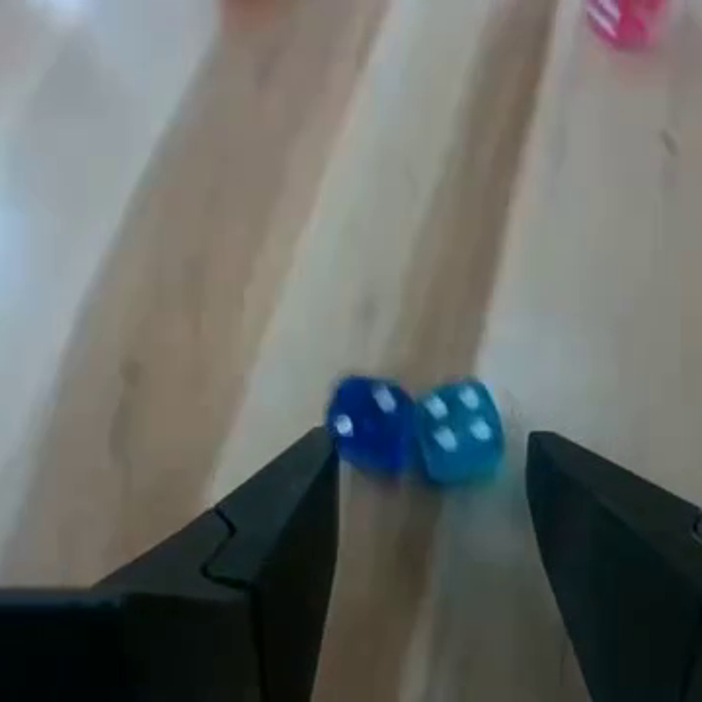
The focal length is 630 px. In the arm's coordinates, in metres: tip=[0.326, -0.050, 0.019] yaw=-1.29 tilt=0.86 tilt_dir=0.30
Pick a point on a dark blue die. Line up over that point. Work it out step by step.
Dark blue die: pixel (353, 433)
Where the gripper would land: (431, 465)
Gap right in the picture ≈ -0.012 m
Gap up in the picture ≈ 0.004 m
Picture right, in the arm's axes = (cos(yaw), sin(yaw)) = (cos(-1.29), sin(-1.29)) = (0.277, -0.961)
Picture up, in the arm's axes = (-sin(yaw), cos(yaw)) = (0.961, 0.277)
Move = gap right * picture right + gap up * picture up = -0.012 * (0.277, -0.961) + 0.004 * (0.961, 0.277) = (0.001, 0.013) m
Goal = tip + move = (0.326, -0.050) + (0.001, 0.013) = (0.327, -0.037) m
Distance to move = sqrt(0.001^2 + 0.013^2) = 0.013 m
Already lined up (within 0.02 m)? 0.013 < 0.02, so yes
